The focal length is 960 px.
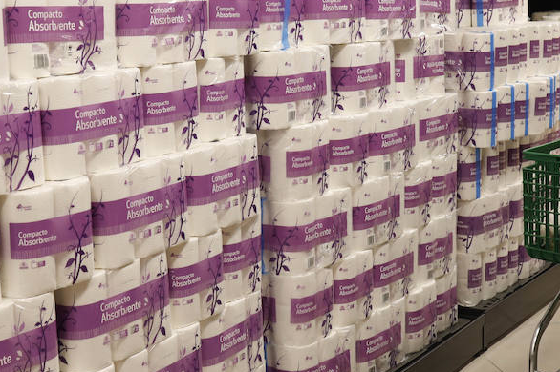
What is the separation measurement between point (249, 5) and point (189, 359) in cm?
106

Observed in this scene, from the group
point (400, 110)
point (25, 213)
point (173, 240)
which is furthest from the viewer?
point (400, 110)

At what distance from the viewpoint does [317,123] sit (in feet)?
10.3

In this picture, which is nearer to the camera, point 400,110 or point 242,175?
point 242,175

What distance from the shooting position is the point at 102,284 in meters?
2.39

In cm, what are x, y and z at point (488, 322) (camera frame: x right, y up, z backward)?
(94, -61, -431)

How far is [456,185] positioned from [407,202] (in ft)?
1.51

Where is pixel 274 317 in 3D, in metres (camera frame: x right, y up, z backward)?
(-0.02, -0.43, -3.21)

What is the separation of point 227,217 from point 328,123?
57 centimetres

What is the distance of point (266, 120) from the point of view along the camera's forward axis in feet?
9.86

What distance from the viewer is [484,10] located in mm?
4138

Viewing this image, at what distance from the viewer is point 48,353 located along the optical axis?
2251 mm

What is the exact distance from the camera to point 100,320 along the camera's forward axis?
2.40 meters

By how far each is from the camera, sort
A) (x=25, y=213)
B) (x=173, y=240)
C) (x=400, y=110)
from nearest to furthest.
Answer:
(x=25, y=213) < (x=173, y=240) < (x=400, y=110)

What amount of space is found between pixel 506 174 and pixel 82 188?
2.66 m

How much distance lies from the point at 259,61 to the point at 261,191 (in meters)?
0.44

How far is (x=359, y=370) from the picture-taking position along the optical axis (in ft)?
11.6

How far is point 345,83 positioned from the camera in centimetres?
330

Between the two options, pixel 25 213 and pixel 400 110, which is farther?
pixel 400 110

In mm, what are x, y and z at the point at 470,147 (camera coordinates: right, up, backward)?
(821, 167, -4100)

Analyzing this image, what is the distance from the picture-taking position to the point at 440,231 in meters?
3.94

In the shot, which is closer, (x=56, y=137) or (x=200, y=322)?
(x=56, y=137)

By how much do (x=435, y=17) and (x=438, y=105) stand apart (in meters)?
0.36
